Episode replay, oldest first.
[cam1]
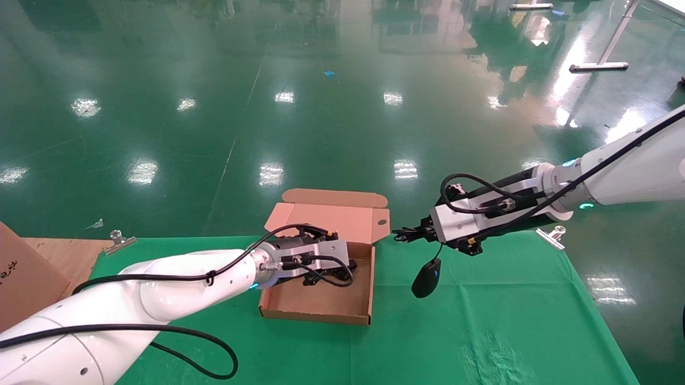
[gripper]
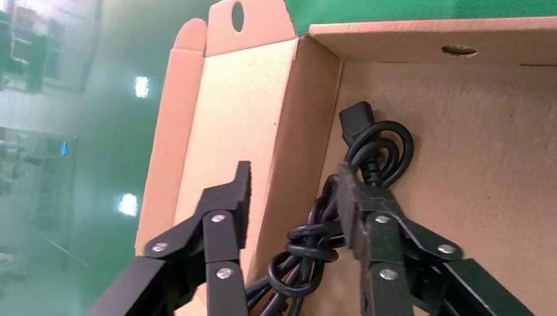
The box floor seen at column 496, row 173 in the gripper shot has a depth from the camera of eight inches.
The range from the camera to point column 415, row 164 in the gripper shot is nine inches.
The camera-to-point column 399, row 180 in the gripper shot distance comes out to nine inches.
